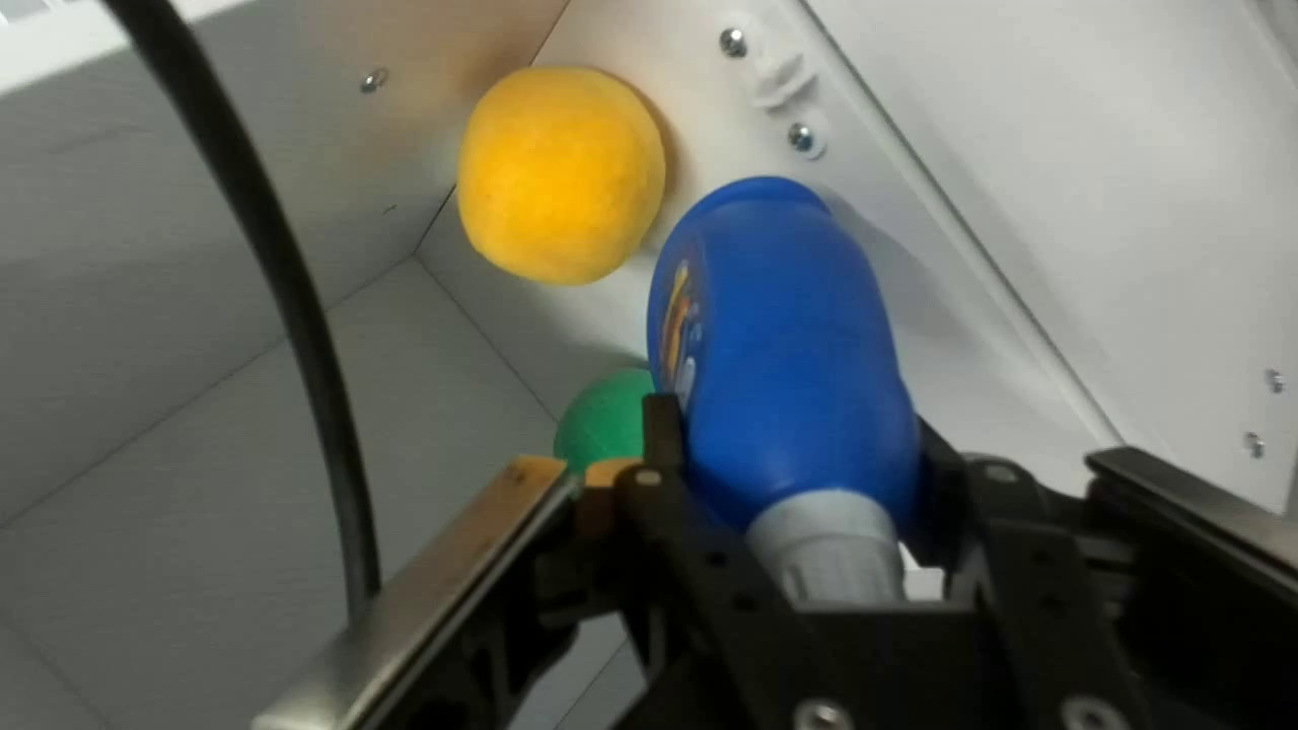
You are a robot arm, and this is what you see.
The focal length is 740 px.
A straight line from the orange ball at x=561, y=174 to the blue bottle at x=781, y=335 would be 4 inches long.
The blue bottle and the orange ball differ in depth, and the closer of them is the blue bottle.
